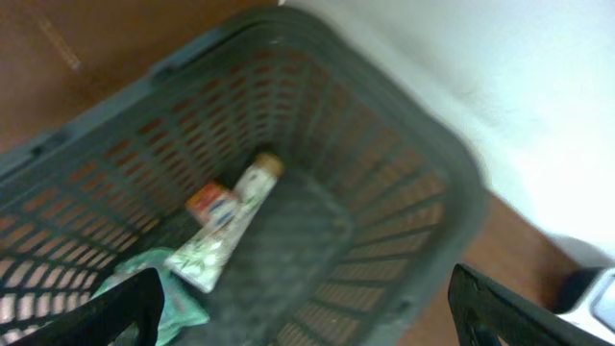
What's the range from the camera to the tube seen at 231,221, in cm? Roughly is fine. 45 cm
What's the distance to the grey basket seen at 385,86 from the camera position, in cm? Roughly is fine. 31 cm
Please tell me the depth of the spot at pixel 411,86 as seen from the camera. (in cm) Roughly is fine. 59 cm
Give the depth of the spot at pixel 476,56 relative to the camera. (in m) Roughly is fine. 0.47 m
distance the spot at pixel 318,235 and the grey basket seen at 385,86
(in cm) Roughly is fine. 28 cm
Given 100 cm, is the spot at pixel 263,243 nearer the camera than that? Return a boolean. true
